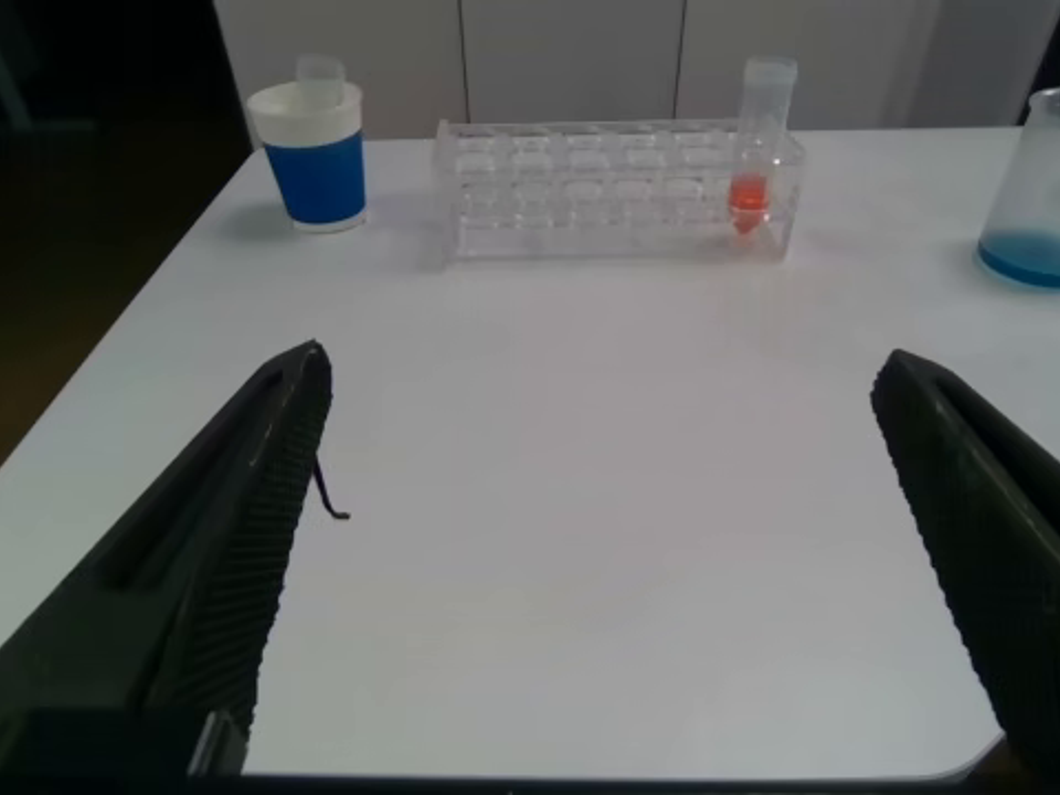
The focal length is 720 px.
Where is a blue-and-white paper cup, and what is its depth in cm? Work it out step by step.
Pixel: (310, 135)
Edges: (268, 158), (360, 154)
Apparent span = sqrt((360 - 268)^2 + (158 - 154)^2) = 92 px
Actual span: about 6.3 cm
Distance = focal length * actual span / apparent span = 720 * 6.3 / 92 = 49.3 cm
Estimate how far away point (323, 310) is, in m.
0.448
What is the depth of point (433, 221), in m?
0.538
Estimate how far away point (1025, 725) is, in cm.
8.1
